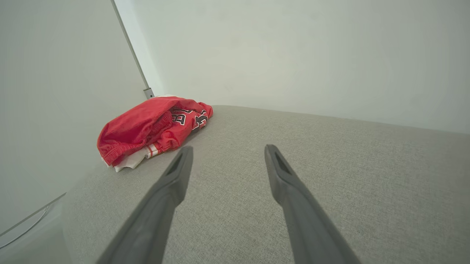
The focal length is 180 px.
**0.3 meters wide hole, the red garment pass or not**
yes

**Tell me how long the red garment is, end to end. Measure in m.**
My estimate is 0.272 meters.

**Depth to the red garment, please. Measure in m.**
Depth: 0.362 meters.

